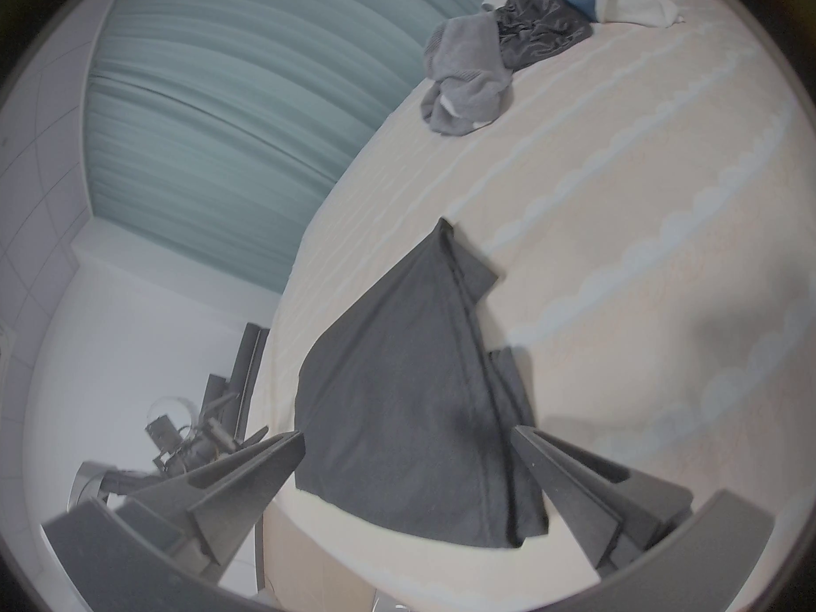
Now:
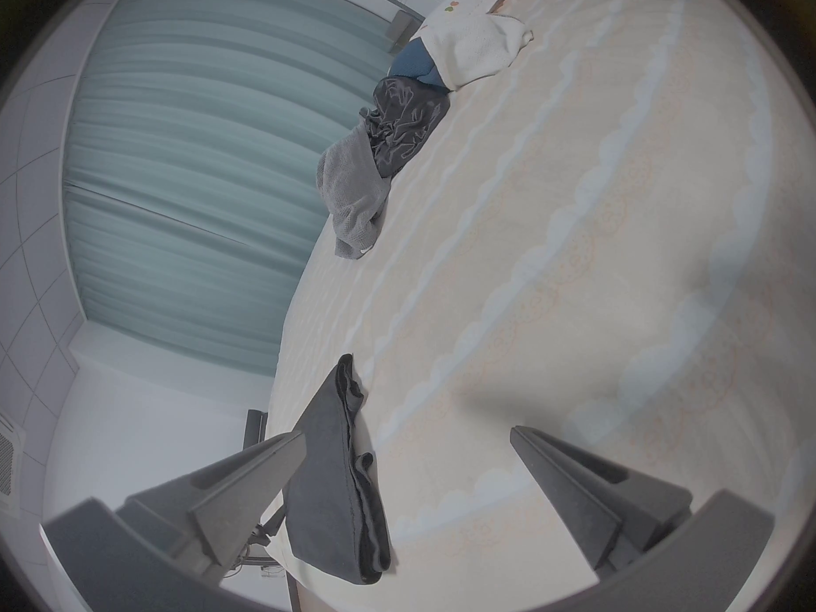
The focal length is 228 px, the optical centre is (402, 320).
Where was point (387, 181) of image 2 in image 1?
[509, 73]
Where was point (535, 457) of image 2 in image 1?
on the gripper
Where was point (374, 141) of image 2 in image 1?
[504, 30]
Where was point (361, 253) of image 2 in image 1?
[472, 127]
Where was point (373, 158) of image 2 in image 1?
[499, 46]
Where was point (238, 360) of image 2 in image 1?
[246, 271]
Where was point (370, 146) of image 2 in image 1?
[498, 34]
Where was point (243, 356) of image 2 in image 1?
[251, 267]
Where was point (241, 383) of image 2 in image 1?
[245, 296]
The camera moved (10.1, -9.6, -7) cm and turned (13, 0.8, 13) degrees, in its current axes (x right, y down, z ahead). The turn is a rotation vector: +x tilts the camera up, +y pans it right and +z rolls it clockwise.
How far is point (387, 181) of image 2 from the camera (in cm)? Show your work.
In image 1: (509, 73)
Lens distortion: too large to triangulate
Depth ≈ 36.4 cm
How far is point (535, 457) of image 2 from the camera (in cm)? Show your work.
In image 1: it moves with the camera, so can't triangulate
Depth ≈ 6.9 cm
